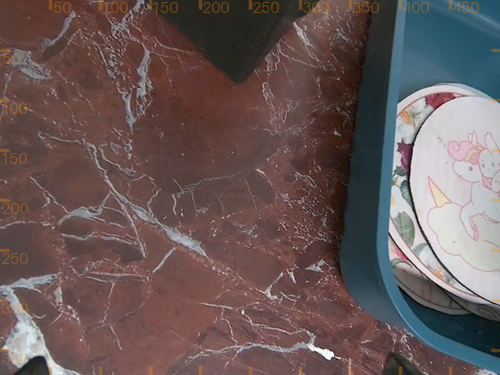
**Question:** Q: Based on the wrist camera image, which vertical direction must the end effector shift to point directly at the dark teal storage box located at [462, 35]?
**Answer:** Up.

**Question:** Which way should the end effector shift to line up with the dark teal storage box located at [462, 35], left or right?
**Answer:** Right.

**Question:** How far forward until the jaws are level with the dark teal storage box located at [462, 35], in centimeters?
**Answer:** 32.1 cm.

